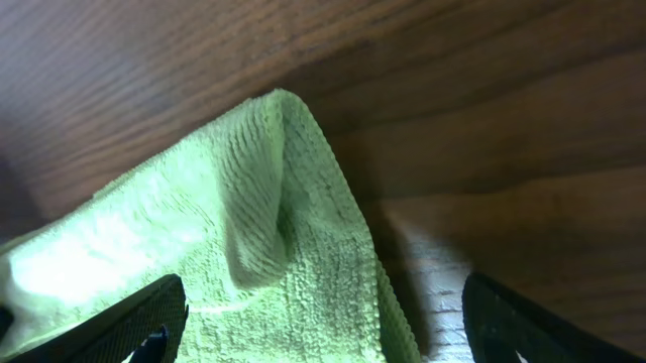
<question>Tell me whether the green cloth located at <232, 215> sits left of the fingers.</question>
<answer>yes</answer>
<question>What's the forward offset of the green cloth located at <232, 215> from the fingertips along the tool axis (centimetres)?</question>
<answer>2.1 cm</answer>
